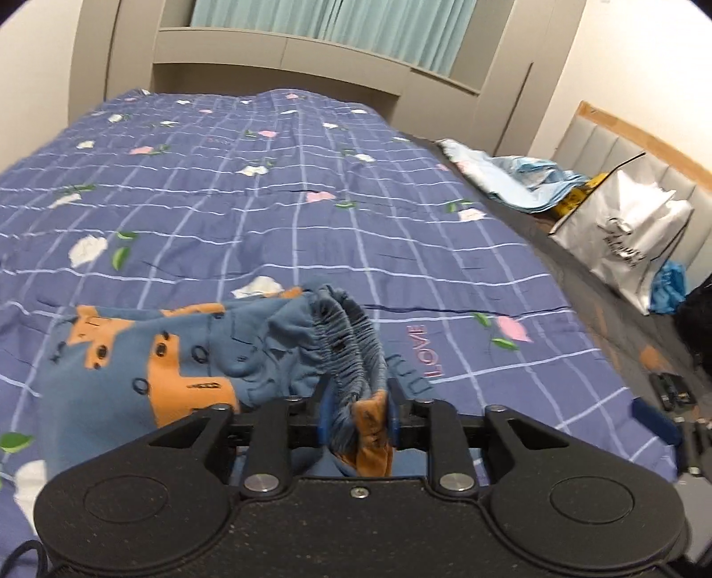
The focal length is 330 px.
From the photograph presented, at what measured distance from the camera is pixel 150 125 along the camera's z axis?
554 millimetres

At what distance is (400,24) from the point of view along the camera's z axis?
1542 mm

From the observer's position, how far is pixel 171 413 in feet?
0.409

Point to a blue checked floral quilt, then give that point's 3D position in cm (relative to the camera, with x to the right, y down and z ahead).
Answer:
[277, 200], at (-10.2, -12.9, 38.2)

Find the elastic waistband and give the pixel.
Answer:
[352, 351]

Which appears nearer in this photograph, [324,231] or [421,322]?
[421,322]

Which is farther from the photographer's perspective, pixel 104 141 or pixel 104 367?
pixel 104 141

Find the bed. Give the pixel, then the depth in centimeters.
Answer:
[312,200], 38.9 centimeters

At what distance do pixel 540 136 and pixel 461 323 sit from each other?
216.5 centimetres

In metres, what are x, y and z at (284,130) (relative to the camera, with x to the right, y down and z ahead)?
(-0.176, -0.404, 0.669)

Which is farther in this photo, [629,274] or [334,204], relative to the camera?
[629,274]

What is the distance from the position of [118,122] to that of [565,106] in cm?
228.5

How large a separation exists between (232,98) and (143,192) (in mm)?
915

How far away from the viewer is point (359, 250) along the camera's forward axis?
1.063 feet

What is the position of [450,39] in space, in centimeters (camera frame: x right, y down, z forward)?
(59.8, -180.9, 164.7)

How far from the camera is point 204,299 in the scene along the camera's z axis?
242mm

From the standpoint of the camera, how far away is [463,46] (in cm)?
166.0

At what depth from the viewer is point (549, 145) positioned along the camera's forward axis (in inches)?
67.41

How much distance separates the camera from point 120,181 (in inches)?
13.53
